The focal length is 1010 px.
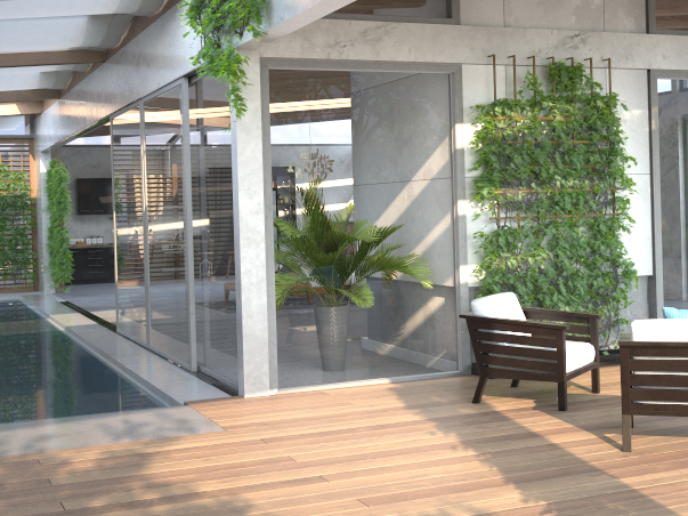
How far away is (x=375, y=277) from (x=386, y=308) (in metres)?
0.27

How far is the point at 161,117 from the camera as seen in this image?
10.1 meters

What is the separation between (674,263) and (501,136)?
2.29 metres

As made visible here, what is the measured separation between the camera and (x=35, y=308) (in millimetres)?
16820

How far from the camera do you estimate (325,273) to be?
8193 millimetres

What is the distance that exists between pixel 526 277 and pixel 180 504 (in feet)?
14.7

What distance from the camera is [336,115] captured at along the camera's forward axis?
8.18m

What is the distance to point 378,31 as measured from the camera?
8241mm

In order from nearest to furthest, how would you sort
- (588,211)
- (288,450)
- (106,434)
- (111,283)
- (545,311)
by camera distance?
(288,450) < (106,434) < (545,311) < (588,211) < (111,283)

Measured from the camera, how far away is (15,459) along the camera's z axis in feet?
20.0

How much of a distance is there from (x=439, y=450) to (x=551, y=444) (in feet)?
2.22

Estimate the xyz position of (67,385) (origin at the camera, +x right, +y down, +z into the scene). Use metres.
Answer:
(-2.52, 1.16, 9.23)

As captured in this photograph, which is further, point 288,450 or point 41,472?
point 288,450

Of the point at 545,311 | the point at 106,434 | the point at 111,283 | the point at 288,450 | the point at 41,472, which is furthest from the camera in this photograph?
the point at 111,283

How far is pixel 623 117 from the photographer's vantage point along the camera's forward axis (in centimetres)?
929

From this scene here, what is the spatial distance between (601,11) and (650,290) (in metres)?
2.62

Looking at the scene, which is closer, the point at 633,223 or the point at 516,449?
the point at 516,449

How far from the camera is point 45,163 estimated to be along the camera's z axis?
763 inches

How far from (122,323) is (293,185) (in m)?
5.09

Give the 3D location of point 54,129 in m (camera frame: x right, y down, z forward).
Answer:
(-5.01, -2.22, 17.31)

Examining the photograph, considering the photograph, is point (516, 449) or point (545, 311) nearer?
point (516, 449)

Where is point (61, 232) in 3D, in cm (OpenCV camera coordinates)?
(-510, -46, 1812)

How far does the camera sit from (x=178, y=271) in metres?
9.70
